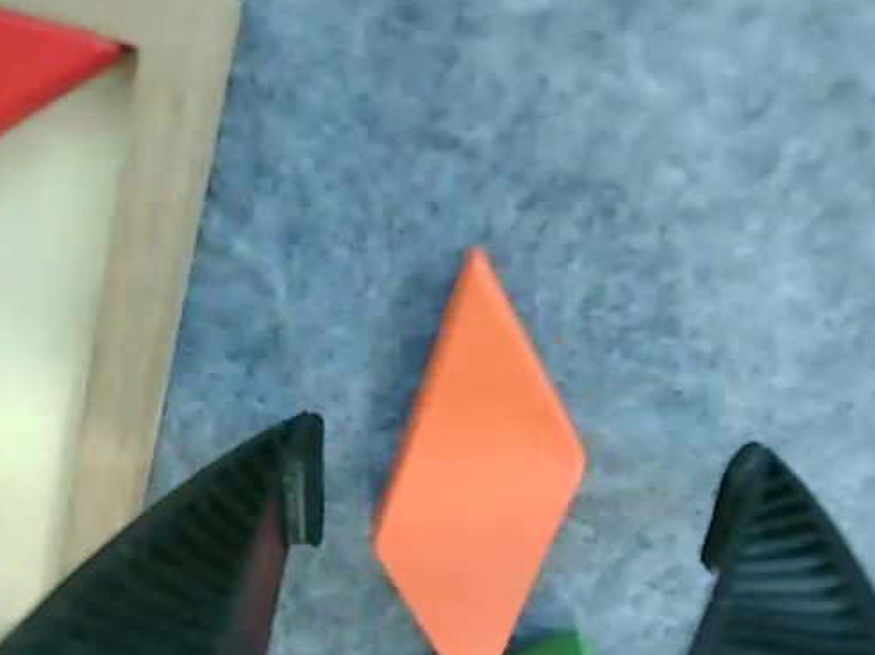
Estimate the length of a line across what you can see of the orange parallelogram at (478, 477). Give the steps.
True size ≈ 2.6 cm
Opposite edges: (401, 451), (569, 508)
Apparent size = √((569 − 401)² + (508 − 451)²) = 177 px
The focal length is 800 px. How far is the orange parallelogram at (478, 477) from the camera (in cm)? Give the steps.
Depth = focal length × true size ÷ apparent size = 800 × 2.6 ÷ 177 = 11.8 cm
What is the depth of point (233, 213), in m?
0.12
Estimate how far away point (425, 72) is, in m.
0.11
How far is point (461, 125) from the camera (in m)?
0.11
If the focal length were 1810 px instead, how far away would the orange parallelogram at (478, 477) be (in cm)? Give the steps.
Depth = focal length × true size ÷ apparent size = 1810 × 2.6 ÷ 177 = 26.6 cm
